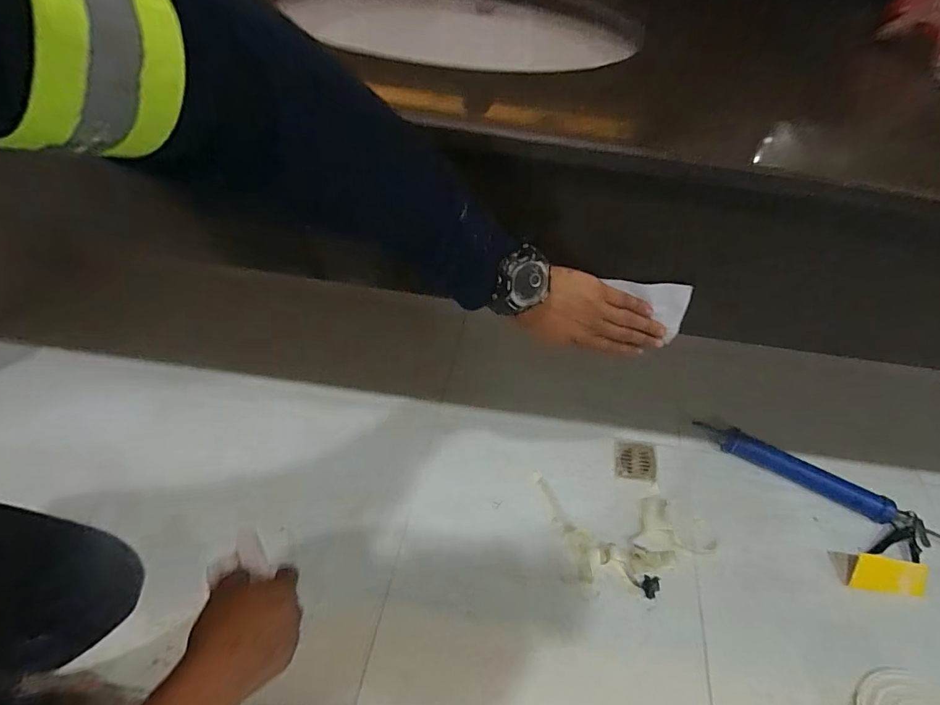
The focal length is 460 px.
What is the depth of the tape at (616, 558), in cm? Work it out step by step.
Edges: (556, 526), (716, 546)
Physical size ≈ 34.0 cm
Size in pixels = √((716 - 556)² + (546 - 526)²) = 161 px
Distance from the camera = focal length · physical size / size in pixels = 460 · 34.0 / 161 = 97.1 cm
